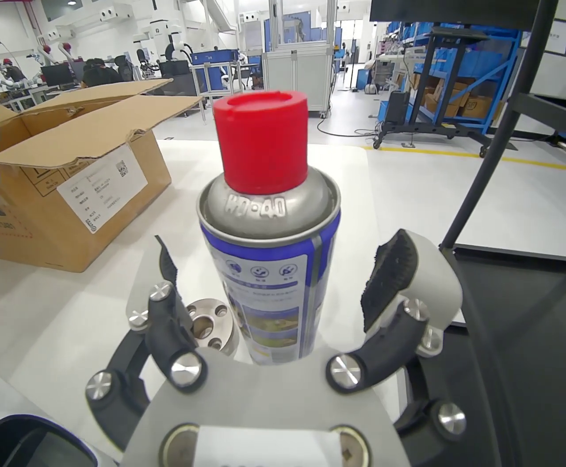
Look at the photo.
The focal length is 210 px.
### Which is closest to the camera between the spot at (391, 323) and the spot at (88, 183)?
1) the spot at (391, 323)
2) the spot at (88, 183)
1

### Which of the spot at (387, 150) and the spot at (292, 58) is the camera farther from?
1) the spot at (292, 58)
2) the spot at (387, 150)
1

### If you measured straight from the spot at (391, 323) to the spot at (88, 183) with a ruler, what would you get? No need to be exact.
0.4 meters

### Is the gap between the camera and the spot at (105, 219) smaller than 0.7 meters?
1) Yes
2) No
1

